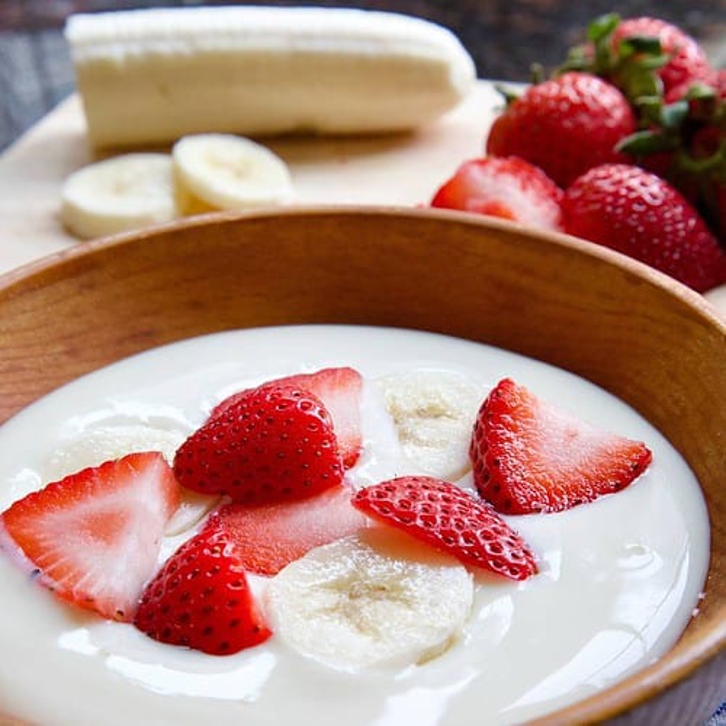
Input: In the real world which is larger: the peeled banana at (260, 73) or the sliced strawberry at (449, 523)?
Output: peeled banana
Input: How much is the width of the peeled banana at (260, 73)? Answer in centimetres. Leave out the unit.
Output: 3.5
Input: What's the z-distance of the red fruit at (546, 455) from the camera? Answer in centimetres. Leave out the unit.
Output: 27.7
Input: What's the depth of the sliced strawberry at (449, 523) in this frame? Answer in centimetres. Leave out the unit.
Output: 25.6
